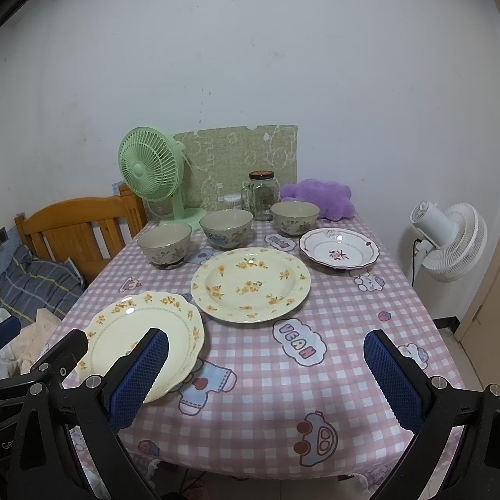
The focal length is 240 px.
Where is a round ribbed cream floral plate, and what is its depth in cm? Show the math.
Pixel: (242, 285)
Endpoints: (190, 285), (310, 285)
Size in pixels = 310 - 190 = 120 px
Physical size ≈ 20.0 cm
Distance = focal length * physical size / size in pixels = 240 * 20.0 / 120 = 40.0 cm
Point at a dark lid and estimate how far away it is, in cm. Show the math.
Pixel: (259, 174)
Endpoints: (249, 175), (274, 175)
Size in pixels = 274 - 249 = 25 px
Physical size ≈ 6.9 cm
Distance = focal length * physical size / size in pixels = 240 * 6.9 / 25 = 66.2 cm
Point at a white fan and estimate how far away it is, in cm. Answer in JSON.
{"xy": [454, 233], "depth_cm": 56.8}
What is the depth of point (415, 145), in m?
0.62
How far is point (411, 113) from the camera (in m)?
0.56
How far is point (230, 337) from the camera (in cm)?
33.5
